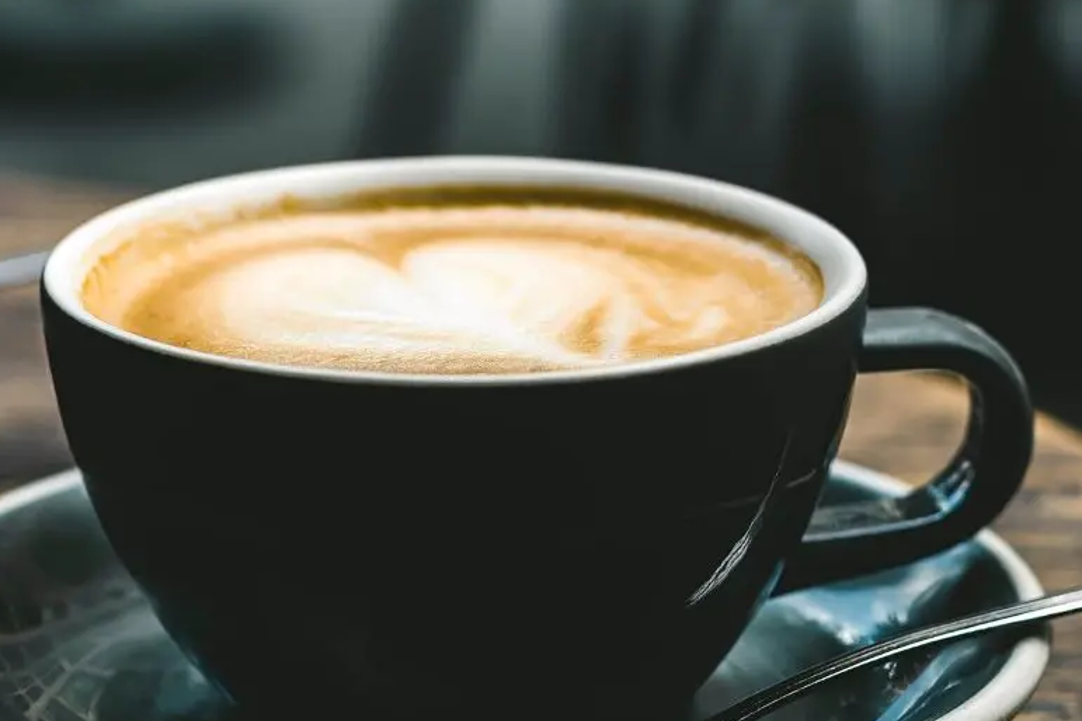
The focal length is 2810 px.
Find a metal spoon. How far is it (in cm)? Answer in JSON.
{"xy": [999, 619], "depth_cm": 35.7}
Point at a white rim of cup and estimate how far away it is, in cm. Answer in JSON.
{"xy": [441, 176], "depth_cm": 42.6}
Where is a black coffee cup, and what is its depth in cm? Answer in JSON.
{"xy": [500, 494], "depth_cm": 32.3}
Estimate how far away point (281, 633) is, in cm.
33.9
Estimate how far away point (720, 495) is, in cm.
33.7
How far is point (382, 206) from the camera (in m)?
0.42
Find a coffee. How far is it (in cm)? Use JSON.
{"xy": [455, 279], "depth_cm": 39.2}
